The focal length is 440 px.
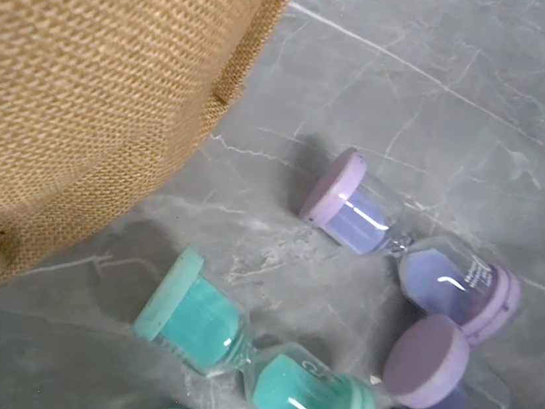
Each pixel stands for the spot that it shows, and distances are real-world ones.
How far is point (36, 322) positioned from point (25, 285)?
0.67 inches

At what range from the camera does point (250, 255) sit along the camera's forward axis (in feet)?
0.778

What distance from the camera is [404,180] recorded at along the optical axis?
0.944 feet

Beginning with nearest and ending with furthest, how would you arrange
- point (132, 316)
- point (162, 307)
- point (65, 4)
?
point (65, 4)
point (162, 307)
point (132, 316)

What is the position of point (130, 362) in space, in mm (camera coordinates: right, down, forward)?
(-67, 68, 199)

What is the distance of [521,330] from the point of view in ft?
0.930

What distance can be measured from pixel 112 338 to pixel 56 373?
27mm

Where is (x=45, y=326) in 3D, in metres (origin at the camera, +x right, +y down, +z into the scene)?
(-0.104, 0.052, 0.190)

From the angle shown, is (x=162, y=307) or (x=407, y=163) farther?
(x=407, y=163)

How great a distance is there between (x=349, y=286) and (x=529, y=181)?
0.153m

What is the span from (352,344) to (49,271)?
0.157 metres

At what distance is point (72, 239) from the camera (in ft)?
0.620

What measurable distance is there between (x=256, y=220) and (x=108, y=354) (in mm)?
98

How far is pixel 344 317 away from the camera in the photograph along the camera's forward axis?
24.7 cm

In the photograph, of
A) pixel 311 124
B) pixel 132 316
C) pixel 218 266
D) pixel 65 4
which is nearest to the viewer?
pixel 65 4

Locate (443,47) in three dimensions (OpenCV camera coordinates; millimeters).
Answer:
(118, -106, 337)

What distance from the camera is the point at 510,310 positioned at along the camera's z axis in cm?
23.0

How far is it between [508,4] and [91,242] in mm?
359

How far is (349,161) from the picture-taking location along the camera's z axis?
227mm

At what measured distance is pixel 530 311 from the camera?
29.0cm

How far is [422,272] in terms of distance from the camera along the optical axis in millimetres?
238

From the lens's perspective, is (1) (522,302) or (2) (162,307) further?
(1) (522,302)

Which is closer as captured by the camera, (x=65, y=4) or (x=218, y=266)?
(x=65, y=4)
